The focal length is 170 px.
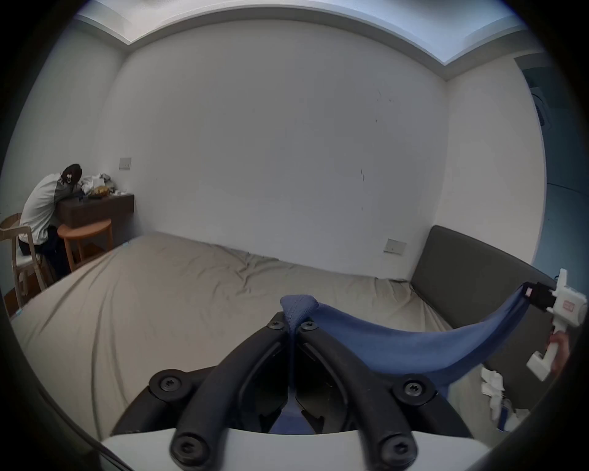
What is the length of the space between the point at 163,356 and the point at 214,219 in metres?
0.862

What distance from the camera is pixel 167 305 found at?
49.2 cm

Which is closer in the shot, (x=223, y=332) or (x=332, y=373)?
(x=332, y=373)

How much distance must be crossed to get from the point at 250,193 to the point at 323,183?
0.436 m

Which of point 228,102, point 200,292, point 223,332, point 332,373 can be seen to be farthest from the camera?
point 228,102

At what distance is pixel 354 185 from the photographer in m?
0.991

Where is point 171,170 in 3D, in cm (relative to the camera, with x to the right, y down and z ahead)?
(-83.4, -44.7, 94.3)

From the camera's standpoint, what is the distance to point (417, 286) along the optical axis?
105.4 centimetres

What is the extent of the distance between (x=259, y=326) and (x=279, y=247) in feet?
1.944

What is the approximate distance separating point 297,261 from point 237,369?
42.09 inches

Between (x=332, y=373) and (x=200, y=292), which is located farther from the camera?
(x=200, y=292)

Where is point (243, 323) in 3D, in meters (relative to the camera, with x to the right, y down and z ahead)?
(-0.177, 0.302, 0.540)

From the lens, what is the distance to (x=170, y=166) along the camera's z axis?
3.066 feet

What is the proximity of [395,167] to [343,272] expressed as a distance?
30.75 inches

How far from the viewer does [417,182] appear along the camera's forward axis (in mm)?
972

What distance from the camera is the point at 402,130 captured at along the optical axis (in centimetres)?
88.0

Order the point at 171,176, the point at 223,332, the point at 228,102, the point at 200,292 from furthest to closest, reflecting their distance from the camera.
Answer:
the point at 171,176 → the point at 228,102 → the point at 200,292 → the point at 223,332

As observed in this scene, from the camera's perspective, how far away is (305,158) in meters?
0.950

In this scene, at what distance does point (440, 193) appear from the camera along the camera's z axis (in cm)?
98.3

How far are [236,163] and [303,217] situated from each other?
0.521 metres

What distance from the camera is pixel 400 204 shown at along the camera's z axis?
40.02 inches

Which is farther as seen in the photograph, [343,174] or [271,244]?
[271,244]

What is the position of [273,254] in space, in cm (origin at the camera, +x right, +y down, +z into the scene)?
(-13.7, 11.2, 110.0)
